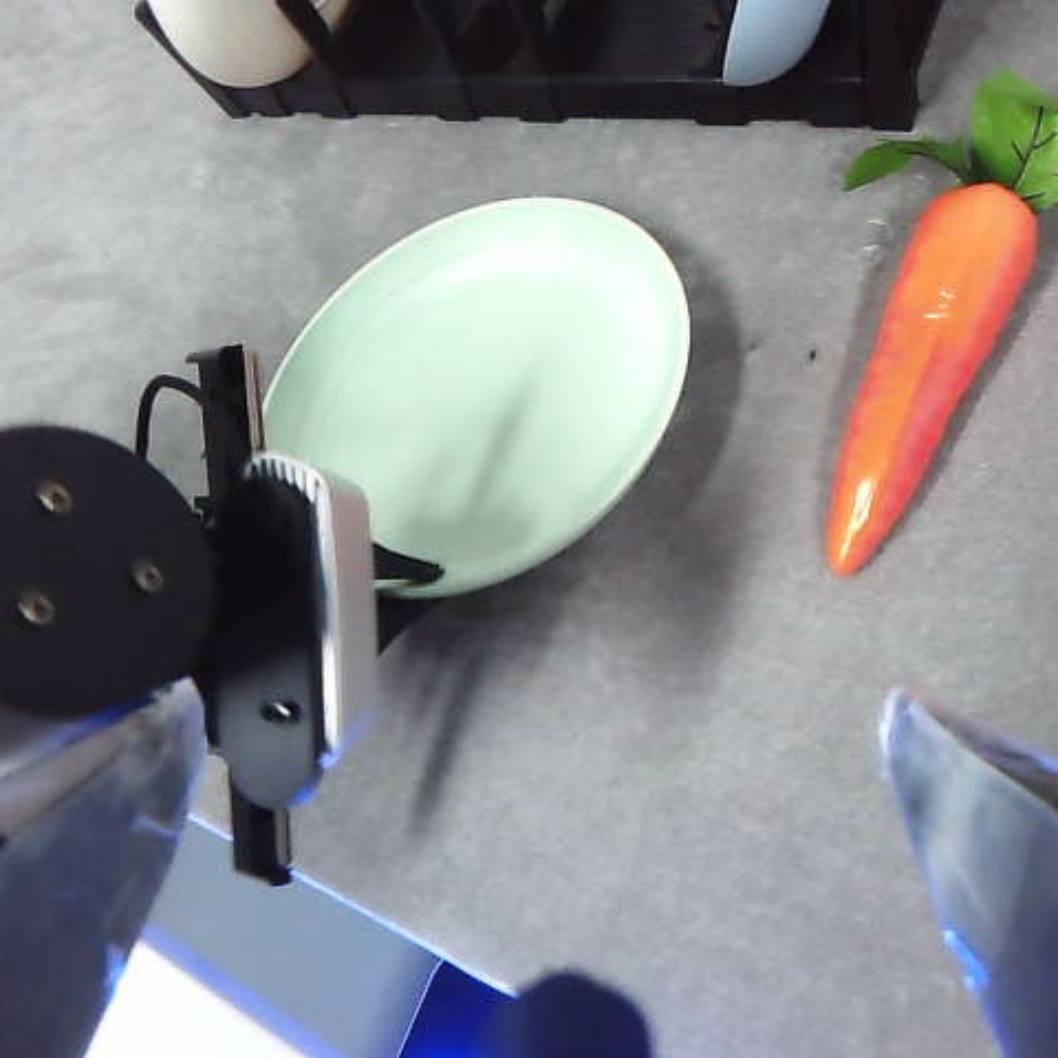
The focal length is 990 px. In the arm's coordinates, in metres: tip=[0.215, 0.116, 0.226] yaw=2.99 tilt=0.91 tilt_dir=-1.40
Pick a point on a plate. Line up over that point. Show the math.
Plate: pixel (490, 375)
Spot straight below the gripper: (801, 904)
Offset right in the picture ≈ -0.110 m
Offset up in the picture ≈ 0.222 m
Picture right, in the arm's axes = (cos(yaw), sin(yaw)) = (cos(2.99), sin(2.99)) = (-0.989, 0.151)
Picture up, in the arm's axes = (-sin(yaw), cos(yaw)) = (-0.151, -0.989)
Move = offset right × picture right + offset up × picture up = -0.110 × (-0.989, 0.151) + 0.222 × (-0.151, -0.989) = (0.075, -0.236) m
Target = tip + move = (0.215, 0.116) + (0.075, -0.236) = (0.290, -0.120) m
Distance to move = √(0.075² + (-0.236)²) = 0.248 m
Lined up to begin with (within 0.02 m)? 0.248 ≥ 0.02, so no
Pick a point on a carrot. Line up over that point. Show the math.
Carrot: pixel (920, 364)
Spot straight below the gripper: (801, 904)
Offset right in the picture ≈ 0.063 m
Offset up in the picture ≈ 0.163 m
Picture right, in the arm's axes = (cos(yaw), sin(yaw)) = (cos(2.99), sin(2.99)) = (-0.989, 0.151)
Picture up, in the arm's axes = (-sin(yaw), cos(yaw)) = (-0.151, -0.989)
Move = offset right × picture right + offset up × picture up = 0.063 × (-0.989, 0.151) + 0.163 × (-0.151, -0.989) = (-0.087, -0.152) m
Target = tip + move = (0.215, 0.116) + (-0.087, -0.152) = (0.128, -0.036) m
Distance to move = √((-0.087)² + (-0.152)²) = 0.175 m
Lined up to begin with (within 0.02 m)? 0.175 ≥ 0.02, so no
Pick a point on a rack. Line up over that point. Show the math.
Rack: pixel (556, 91)
Spot straight below the gripper: (801, 904)
Offset right in the picture ≈ -0.069 m
Offset up in the picture ≈ 0.356 m
Picture right, in the arm's axes = (cos(yaw), sin(yaw)) = (cos(2.99), sin(2.99)) = (-0.989, 0.151)
Picture up, in the arm's axes = (-sin(yaw), cos(yaw)) = (-0.151, -0.989)
Move = offset right × picture right + offset up × picture up = -0.069 × (-0.989, 0.151) + 0.356 × (-0.151, -0.989) = (0.014, -0.363) m
Target = tip + move = (0.215, 0.116) + (0.014, -0.363) = (0.229, -0.247) m
Distance to move = √(0.014² + (-0.363)²) = 0.363 m
Lined up to begin with (within 0.02 m)? 0.363 ≥ 0.02, so no
